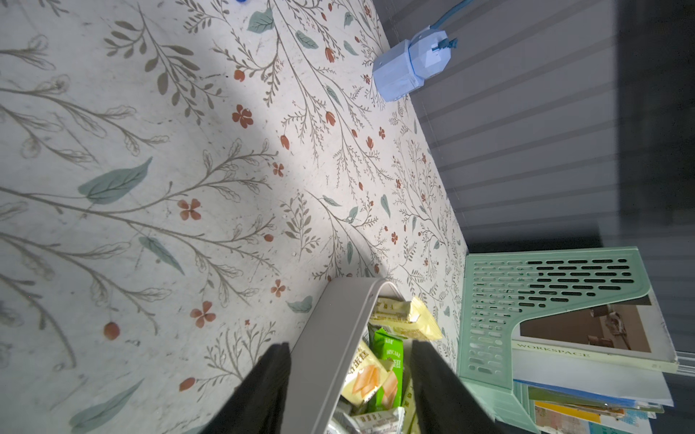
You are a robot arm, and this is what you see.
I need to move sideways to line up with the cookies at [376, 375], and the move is 1.0 inches right.
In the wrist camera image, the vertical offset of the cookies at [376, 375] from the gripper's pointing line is 5.1 inches down.
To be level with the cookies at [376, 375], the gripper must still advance 2.8 inches.
